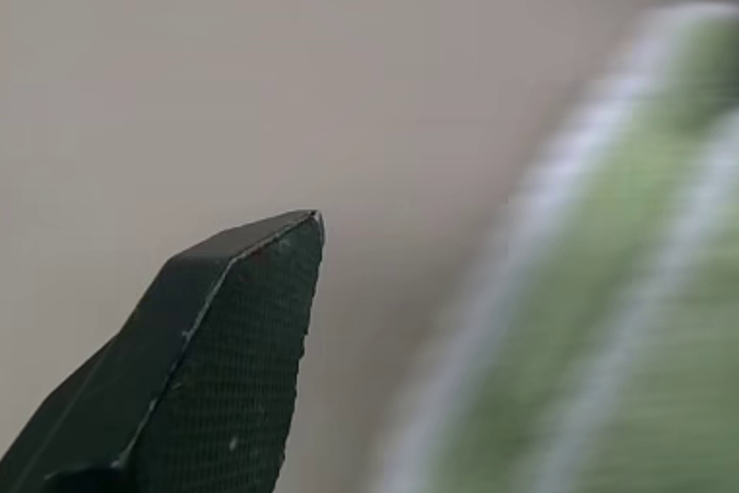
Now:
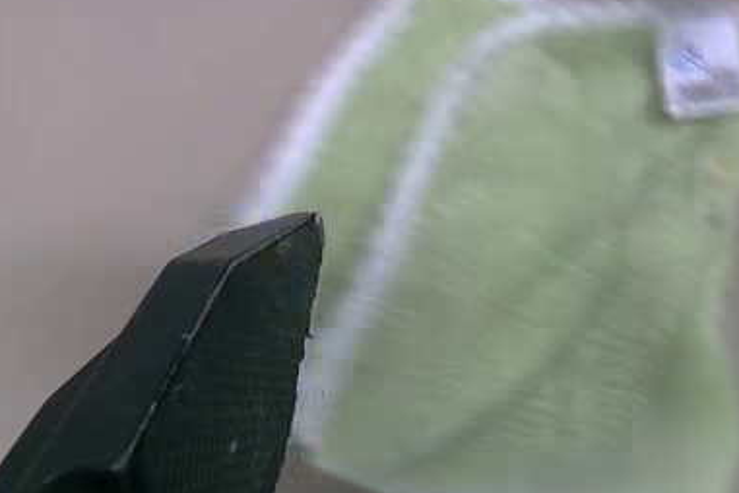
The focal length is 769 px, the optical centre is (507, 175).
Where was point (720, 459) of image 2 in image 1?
out of view
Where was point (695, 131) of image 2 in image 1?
out of view
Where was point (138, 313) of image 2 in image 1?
on the gripper
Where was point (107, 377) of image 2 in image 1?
on the gripper
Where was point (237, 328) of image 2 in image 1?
on the gripper
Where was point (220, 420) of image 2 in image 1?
on the gripper
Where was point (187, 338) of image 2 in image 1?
on the gripper
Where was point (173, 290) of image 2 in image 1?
on the gripper
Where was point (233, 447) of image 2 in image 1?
on the gripper
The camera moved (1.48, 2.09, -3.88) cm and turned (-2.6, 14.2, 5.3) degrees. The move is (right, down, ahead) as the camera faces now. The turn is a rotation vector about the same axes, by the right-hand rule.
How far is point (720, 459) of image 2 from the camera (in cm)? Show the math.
Match in image 1: out of view, so can't triangulate
Depth ≈ 18.5 cm
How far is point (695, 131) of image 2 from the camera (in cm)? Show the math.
Match in image 1: out of view, so can't triangulate
Depth ≈ 24.7 cm
